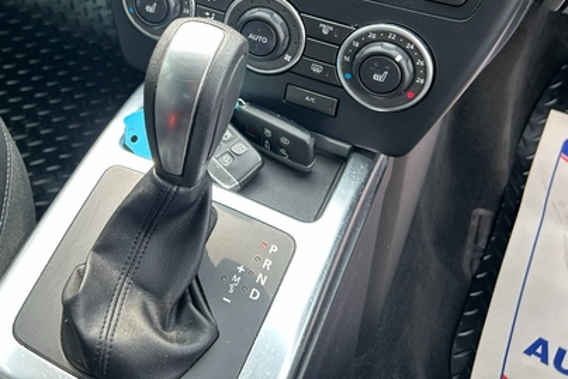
Input: what is distance between the leather gear shifter knob at (191, 95) and the temperature dial at (385, 68)
(in millimeters) Number only.
Output: 154
Input: camera to the leather gear shifter knob at (191, 95) distance pls
(in millimeters) Number only.
Output: 539
Input: How wide is the leather gear shifter knob at (191, 95), so I know how far to open the claw (millimeters)? Number only.
Output: 45
Input: Measure the width of the temperature dial at (385, 68) from the image. (in millimeters) Number only.
Output: 57
